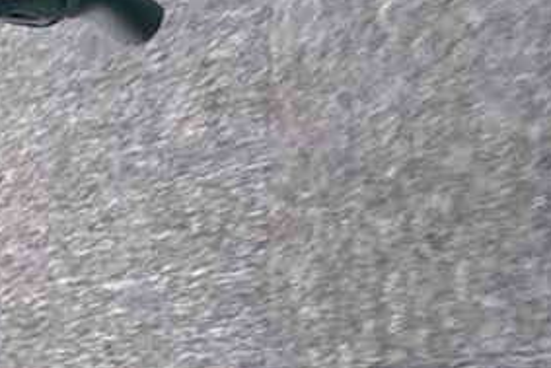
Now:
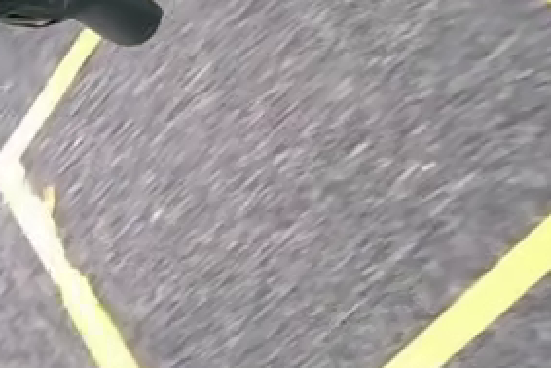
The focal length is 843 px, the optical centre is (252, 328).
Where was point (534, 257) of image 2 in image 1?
out of view
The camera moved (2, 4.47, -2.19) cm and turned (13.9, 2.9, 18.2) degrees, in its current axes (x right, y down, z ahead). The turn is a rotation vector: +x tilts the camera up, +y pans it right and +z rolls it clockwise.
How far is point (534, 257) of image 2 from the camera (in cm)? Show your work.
Match in image 1: out of view, so can't triangulate
Depth by eye ≈ 47.1 cm
